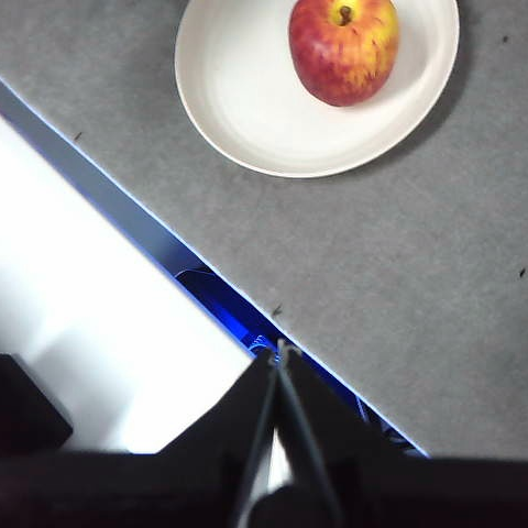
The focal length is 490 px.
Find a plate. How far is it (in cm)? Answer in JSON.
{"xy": [246, 101], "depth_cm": 37.6}
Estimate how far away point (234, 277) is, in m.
0.36
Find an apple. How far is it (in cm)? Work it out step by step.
Location: (344, 41)
Opposite edges: (292, 53), (396, 53)
Apparent size = 396 - 292 = 104 px
Physical size ≈ 6.6 cm
Depth = focal length * physical size / apparent size = 490 * 6.6 / 104 = 31.1 cm
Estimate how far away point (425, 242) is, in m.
0.34
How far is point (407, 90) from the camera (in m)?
0.35
